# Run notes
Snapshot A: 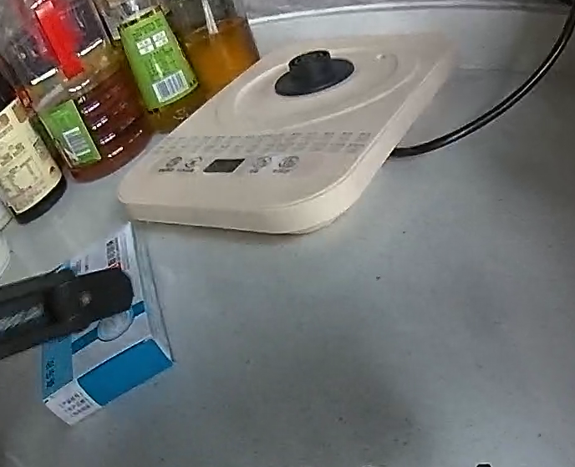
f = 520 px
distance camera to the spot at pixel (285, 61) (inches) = 16.0
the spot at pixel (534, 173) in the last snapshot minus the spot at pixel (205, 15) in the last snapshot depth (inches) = -6.1
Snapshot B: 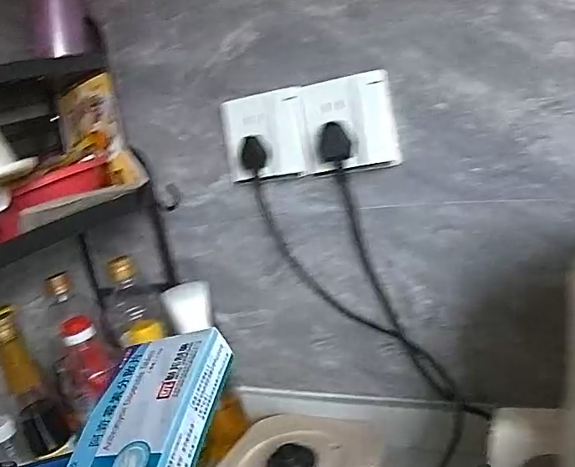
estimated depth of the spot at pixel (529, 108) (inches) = 15.3
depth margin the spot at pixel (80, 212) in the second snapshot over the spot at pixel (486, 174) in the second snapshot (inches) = 2.6
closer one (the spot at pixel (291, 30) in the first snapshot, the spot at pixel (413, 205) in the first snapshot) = spot at pixel (413, 205) in the first snapshot
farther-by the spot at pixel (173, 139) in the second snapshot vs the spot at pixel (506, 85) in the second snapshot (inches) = 7.2
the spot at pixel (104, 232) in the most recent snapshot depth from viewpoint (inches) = 26.3
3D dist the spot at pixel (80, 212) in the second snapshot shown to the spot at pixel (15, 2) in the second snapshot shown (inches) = 13.6
